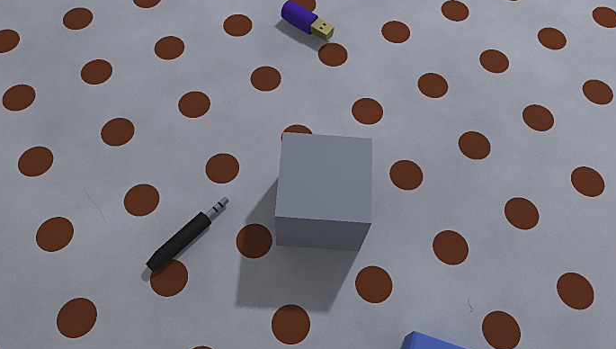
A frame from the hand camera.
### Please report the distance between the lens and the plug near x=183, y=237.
The plug near x=183, y=237 lies at roughly 244 millimeters from the camera.

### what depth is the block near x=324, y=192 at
The block near x=324, y=192 has a depth from the camera of 221 millimeters.

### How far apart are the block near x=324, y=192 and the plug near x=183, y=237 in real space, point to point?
Measured in 3D, the distance from the block near x=324, y=192 to the plug near x=183, y=237 is 74 millimeters.

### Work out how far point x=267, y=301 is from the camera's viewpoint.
Along the camera's viewing axis, point x=267, y=301 is 240 millimeters out.

